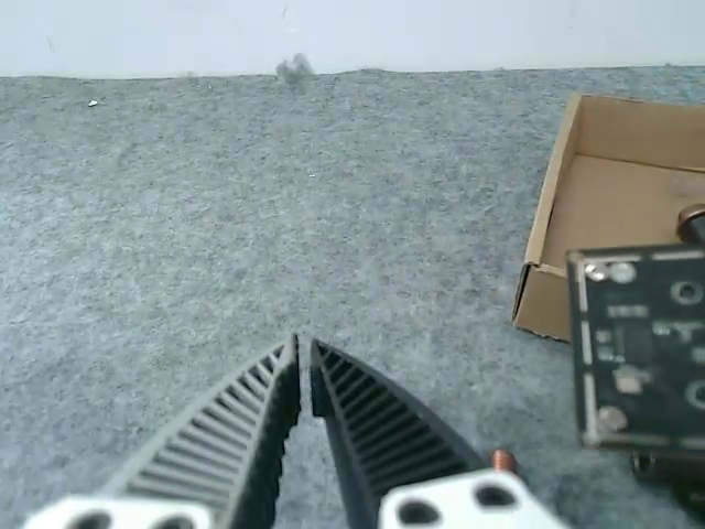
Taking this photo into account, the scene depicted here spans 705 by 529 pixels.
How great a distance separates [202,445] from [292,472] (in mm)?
118

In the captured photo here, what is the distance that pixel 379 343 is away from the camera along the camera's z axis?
229 millimetres

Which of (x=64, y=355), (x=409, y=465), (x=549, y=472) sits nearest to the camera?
(x=409, y=465)

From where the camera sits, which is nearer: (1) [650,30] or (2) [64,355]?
(2) [64,355]

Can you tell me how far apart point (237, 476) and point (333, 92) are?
1.186 ft

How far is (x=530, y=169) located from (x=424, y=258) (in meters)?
0.099

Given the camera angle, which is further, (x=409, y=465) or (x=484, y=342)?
(x=484, y=342)

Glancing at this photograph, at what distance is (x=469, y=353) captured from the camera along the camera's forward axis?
21.9 centimetres

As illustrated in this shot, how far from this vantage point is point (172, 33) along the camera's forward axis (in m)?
0.425

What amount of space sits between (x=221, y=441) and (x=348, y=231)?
204mm

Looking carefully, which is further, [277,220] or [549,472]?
[277,220]

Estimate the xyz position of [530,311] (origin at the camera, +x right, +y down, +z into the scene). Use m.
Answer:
(0.074, 0.019, 0.209)

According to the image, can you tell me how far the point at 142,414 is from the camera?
0.714 ft

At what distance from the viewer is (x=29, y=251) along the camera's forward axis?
306 mm

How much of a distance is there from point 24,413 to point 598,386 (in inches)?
9.40

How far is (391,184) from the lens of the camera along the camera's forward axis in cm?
30.9

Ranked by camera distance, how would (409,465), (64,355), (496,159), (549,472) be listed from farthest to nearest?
(496,159) > (64,355) > (549,472) > (409,465)

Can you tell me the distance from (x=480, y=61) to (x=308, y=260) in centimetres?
24.1

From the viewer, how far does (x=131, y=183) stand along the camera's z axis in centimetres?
34.4

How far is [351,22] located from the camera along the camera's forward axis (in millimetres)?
394

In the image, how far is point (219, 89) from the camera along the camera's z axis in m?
0.424

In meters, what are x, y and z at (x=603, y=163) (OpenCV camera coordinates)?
(0.147, -0.060, 0.295)

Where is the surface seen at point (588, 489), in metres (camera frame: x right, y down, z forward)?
(0.083, 0.079, 0.176)
